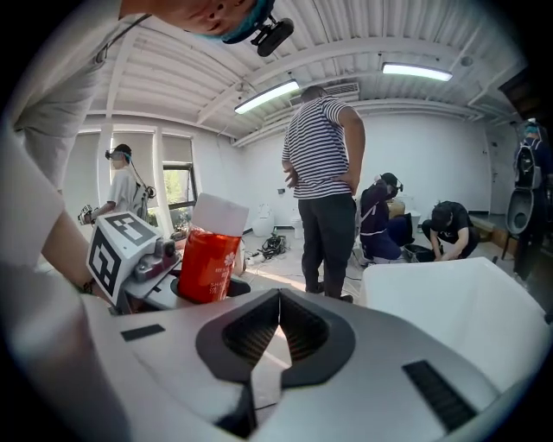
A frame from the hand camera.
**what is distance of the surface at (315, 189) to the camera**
69.5 cm

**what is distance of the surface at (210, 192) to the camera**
280.8 cm

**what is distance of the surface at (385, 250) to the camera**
123.1 cm

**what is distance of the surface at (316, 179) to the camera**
67.3 cm

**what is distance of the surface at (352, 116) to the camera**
43.3 cm

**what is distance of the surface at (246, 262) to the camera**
191.6 cm

